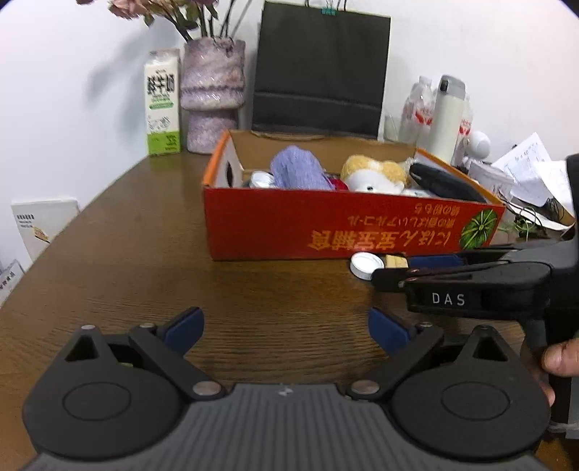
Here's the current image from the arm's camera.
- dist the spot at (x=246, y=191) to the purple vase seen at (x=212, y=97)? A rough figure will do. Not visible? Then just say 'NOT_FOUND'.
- 14 inches
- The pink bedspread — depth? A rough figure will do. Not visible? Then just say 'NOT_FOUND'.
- NOT_FOUND
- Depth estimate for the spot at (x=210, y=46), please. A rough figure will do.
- 15 inches
